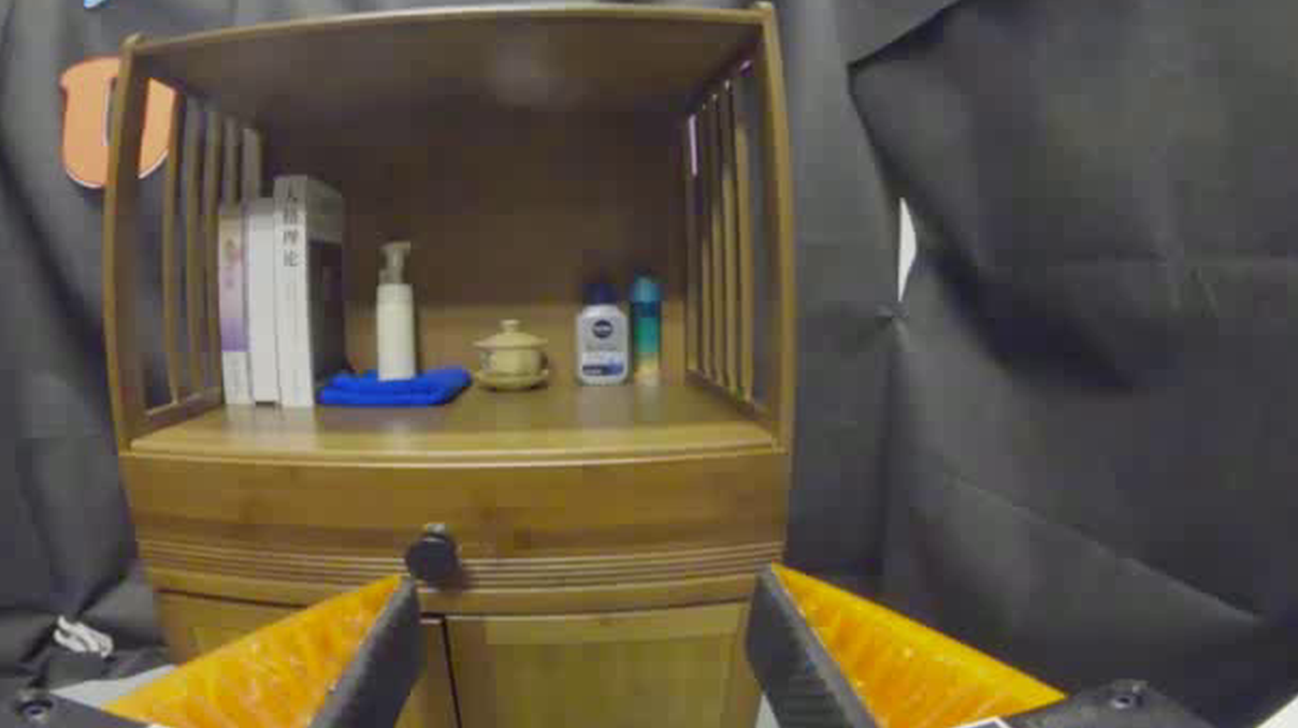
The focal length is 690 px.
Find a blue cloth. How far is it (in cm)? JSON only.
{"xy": [351, 389], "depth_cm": 70.5}
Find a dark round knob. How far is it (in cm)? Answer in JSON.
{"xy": [437, 555], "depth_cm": 46.6}
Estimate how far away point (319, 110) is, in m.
0.724
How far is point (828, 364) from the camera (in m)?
1.166
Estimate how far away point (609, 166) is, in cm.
86.1
